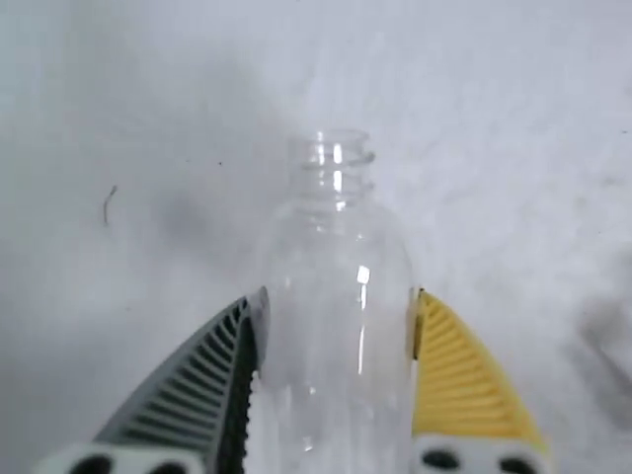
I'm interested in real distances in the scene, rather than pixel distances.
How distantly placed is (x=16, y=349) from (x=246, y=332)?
0.391ft

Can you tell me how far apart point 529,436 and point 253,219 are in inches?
4.74

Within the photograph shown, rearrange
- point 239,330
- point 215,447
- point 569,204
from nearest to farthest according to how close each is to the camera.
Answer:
point 215,447 → point 239,330 → point 569,204

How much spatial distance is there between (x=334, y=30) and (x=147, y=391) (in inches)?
5.68

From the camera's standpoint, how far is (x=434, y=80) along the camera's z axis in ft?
0.56

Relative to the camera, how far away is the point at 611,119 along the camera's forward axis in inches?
6.65

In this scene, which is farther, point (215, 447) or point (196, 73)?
point (196, 73)

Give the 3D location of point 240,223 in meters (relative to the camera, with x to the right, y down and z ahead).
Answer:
(-0.030, -0.006, 0.174)

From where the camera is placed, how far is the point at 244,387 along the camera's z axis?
105 mm

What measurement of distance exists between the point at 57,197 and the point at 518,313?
0.18 meters

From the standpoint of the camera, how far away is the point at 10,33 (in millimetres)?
178

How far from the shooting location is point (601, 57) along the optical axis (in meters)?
0.17

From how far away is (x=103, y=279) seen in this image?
6.96 inches

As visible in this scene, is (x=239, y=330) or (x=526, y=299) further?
(x=526, y=299)

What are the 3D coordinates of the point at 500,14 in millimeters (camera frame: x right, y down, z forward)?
(70, -85, 171)

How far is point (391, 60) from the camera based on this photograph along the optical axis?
17.2 cm

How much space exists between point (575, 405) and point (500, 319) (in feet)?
0.14

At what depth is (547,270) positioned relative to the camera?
170 mm

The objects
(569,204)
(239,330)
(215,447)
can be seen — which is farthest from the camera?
(569,204)

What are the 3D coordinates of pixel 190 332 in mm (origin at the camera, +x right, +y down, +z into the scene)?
(-50, 37, 176)

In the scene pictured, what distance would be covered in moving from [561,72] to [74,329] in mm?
213

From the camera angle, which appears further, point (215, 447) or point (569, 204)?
point (569, 204)

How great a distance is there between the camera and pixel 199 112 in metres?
0.17
